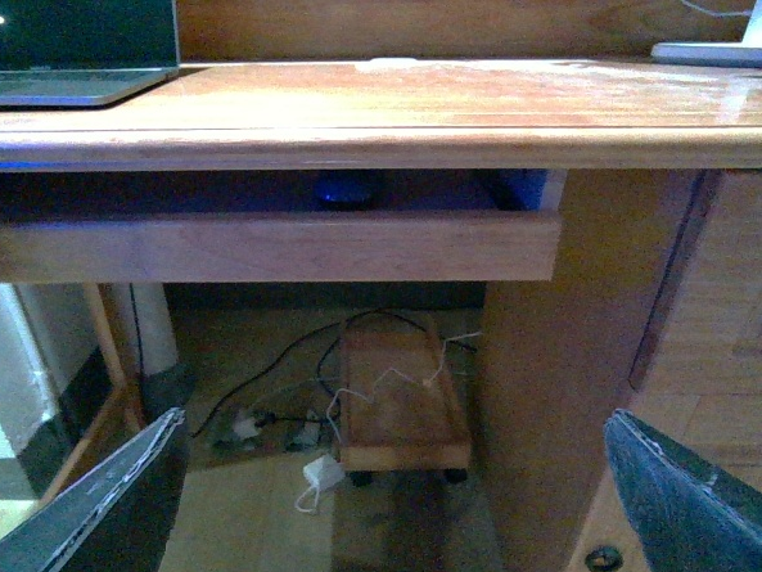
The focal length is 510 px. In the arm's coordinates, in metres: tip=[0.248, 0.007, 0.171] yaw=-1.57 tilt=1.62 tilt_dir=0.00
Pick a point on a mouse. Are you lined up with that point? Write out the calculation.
Mouse: pixel (345, 194)
Where the gripper would land, going straight down: (391, 446)
Gap right in the picture: about -0.013 m
Gap up in the picture: about 0.290 m
Picture right, in the arm's axes = (cos(yaw), sin(yaw)) = (cos(-1.57), sin(-1.57)) = (0.001, -1.000)
Picture up, in the arm's axes = (-sin(yaw), cos(yaw)) = (1.000, 0.001)
Move = gap right * picture right + gap up * picture up = -0.013 * (0.001, -1.000) + 0.290 * (1.000, 0.001) = (0.290, 0.013) m
Goal = tip + move = (0.248, 0.007) + (0.290, 0.013) = (0.538, 0.020) m
Length of the move = sqrt(0.290^2 + 0.013^2) = 0.290 m
Lined up (within 0.02 m)? 0.290 >= 0.02, so no
